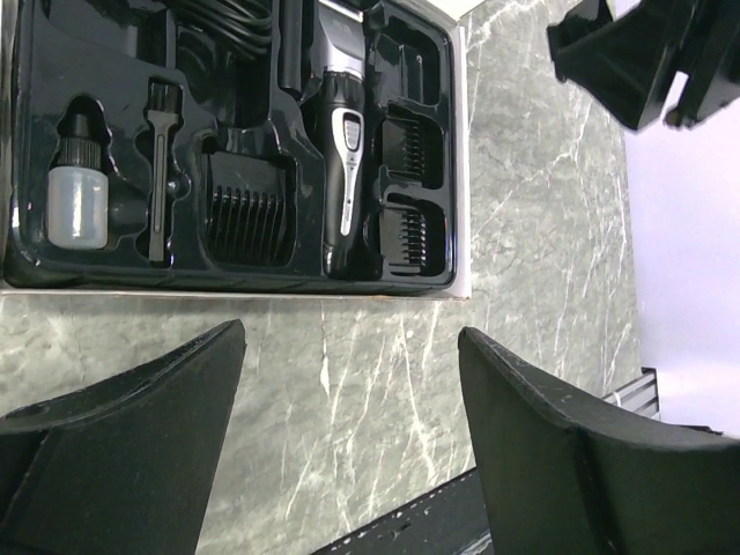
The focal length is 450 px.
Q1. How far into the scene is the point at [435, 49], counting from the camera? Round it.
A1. ~33 centimeters

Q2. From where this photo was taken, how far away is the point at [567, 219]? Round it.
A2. ~56 centimeters

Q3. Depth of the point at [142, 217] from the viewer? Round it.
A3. ~19 centimeters

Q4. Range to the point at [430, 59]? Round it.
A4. ~33 centimeters

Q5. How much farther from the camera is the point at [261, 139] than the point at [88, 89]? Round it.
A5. ~6 centimeters

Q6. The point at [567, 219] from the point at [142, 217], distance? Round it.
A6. ~51 centimeters

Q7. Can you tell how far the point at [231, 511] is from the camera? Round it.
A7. ~27 centimeters

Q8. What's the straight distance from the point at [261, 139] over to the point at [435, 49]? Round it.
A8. ~17 centimeters

